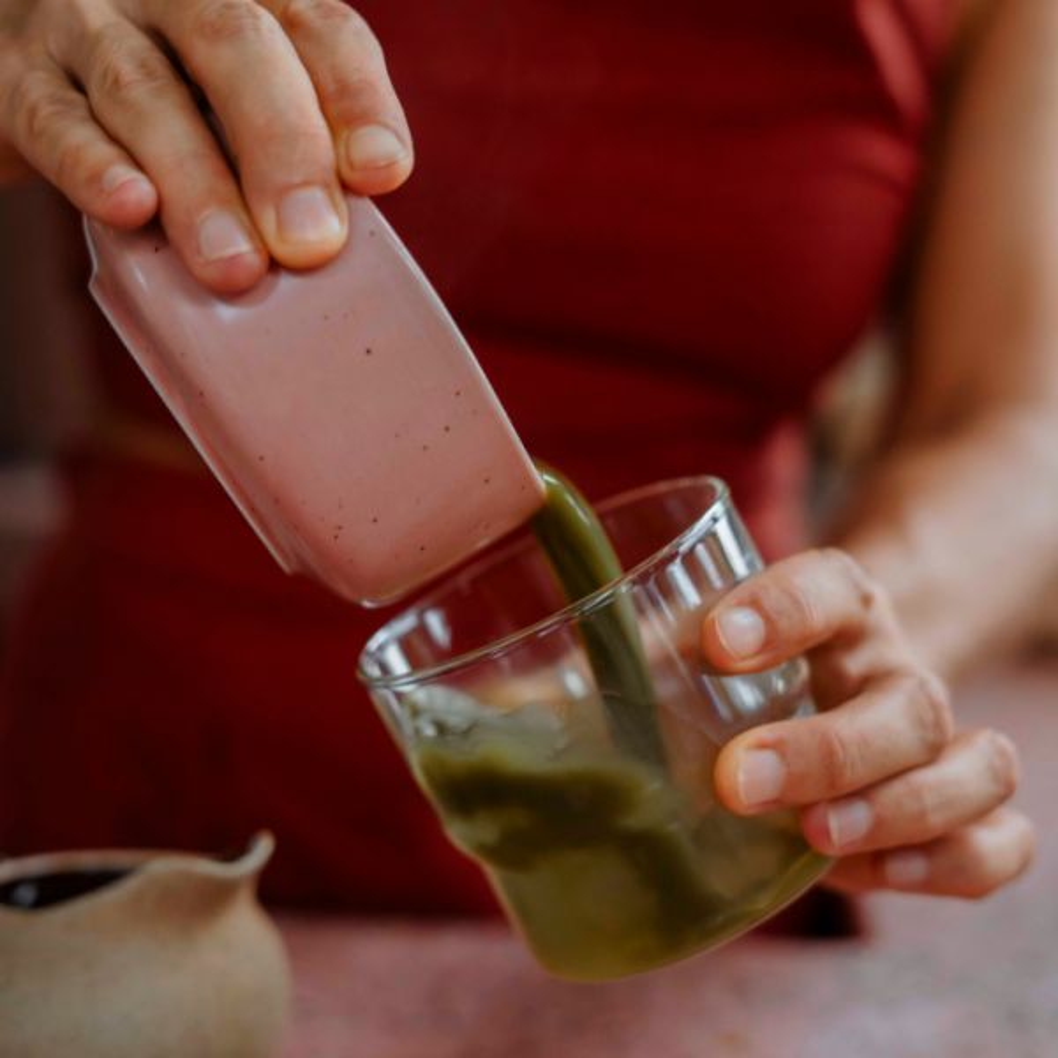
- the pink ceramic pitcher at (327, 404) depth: 18.0 in.
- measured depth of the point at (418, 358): 18.1 in.
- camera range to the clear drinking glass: 19.2 in.
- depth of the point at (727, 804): 19.3 in.
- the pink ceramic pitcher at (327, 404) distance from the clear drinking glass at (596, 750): 3.5 in.
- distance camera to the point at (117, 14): 19.6 in.
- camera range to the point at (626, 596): 18.9 in.
